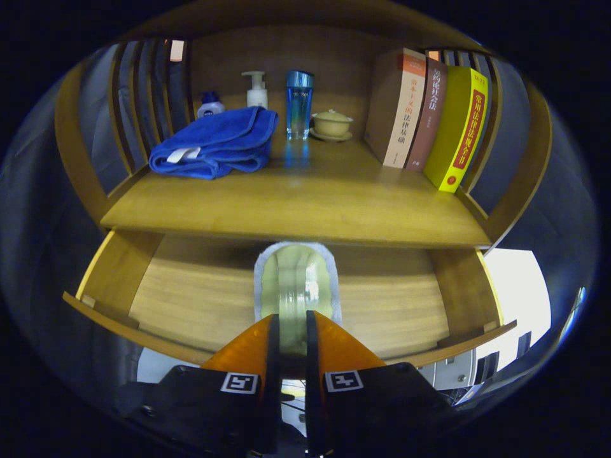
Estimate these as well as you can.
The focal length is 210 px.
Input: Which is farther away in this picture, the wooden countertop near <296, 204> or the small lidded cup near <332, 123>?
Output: Farther: the small lidded cup
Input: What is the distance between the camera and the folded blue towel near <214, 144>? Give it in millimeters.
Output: Estimated at 246 mm.
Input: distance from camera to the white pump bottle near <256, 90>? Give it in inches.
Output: Somewhere near 13.2 in.
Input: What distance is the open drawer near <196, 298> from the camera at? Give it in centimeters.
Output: Somewhere near 26.0 cm.
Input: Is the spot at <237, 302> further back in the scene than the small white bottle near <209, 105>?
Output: No
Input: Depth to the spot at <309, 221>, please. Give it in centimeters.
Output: About 21.1 cm from the camera.
